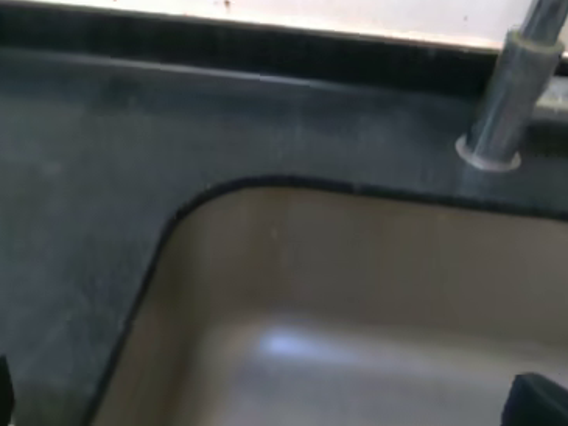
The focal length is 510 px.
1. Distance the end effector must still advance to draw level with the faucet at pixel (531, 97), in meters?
0.279 m
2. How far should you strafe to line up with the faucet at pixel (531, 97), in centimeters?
right by 18.3 cm
